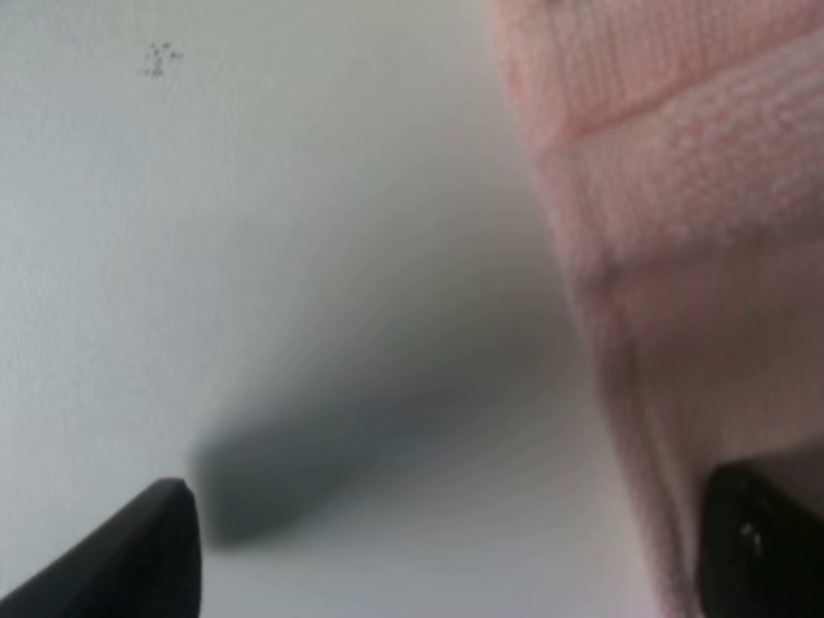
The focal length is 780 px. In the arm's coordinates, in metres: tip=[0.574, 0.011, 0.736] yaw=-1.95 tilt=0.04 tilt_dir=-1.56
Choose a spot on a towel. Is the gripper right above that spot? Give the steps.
Towel: at (668, 192)
Going straight down, the gripper lands at: (440, 496)
Gap right in the picture ≈ 0.030 m
Gap up in the picture ≈ 0.050 m
Picture right, in the arm's axes = (cos(yaw), sin(yaw)) = (cos(-1.95), sin(-1.95)) = (-0.370, -0.929)
Picture up, in the arm's axes = (-sin(yaw), cos(yaw)) = (0.929, -0.370)
Move = gap right × picture right + gap up × picture up = 0.030 × (-0.370, -0.929) + 0.050 × (0.929, -0.370) = (0.035, -0.046) m
Target = tip + move = (0.574, 0.011) + (0.035, -0.046) = (0.609, -0.035) m
Length of the move = √(0.035² + (-0.046)²) = 0.058 m
Lined up (within 0.02 m)? 0.058 ≥ 0.02, so no
